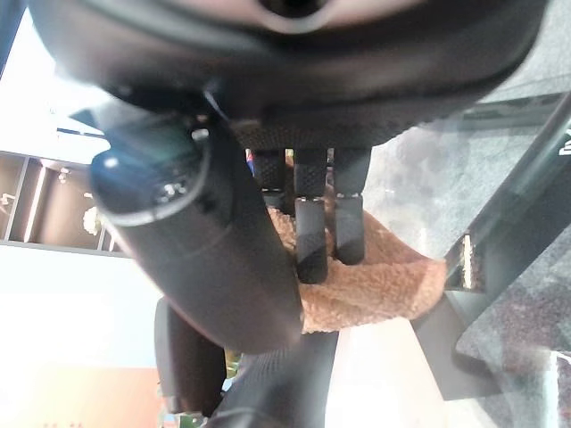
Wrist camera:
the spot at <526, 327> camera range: 25 cm.
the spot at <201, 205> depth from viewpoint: 5 cm.
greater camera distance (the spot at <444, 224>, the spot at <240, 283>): The spot at <444, 224>.
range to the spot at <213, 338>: 8 cm.
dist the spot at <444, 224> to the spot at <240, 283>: 77 cm.
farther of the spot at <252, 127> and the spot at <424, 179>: The spot at <424, 179>.
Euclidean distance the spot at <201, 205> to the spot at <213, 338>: 5 cm.
